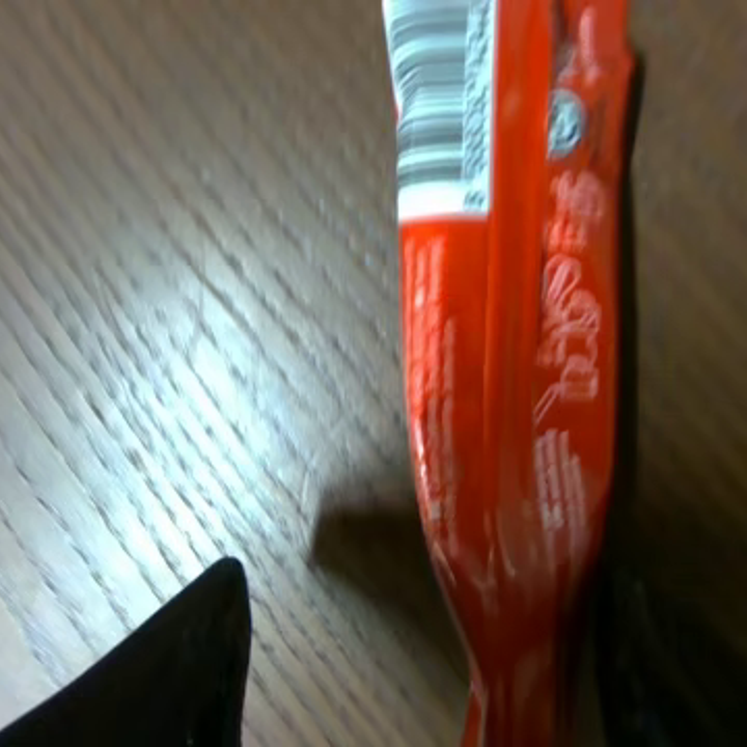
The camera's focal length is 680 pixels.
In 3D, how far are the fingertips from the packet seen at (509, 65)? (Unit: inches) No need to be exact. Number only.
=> 3
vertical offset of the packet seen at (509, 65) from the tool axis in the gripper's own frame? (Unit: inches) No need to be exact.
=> 3 up
